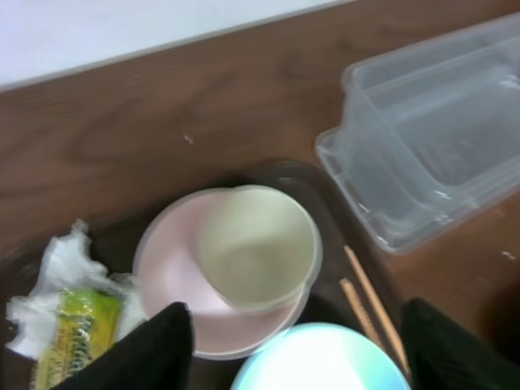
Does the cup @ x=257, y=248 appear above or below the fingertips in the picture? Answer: Above
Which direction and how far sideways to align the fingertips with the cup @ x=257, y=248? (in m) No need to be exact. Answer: Left by 0.02 m
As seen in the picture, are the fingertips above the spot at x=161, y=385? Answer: Yes
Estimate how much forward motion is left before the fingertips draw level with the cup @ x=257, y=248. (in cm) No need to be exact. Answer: 12 cm
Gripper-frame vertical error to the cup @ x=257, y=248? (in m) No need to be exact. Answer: Down by 0.06 m
